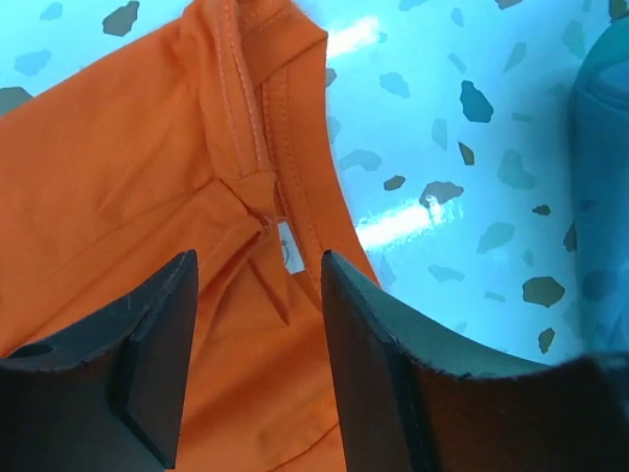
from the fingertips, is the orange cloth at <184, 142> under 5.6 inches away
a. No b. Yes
b
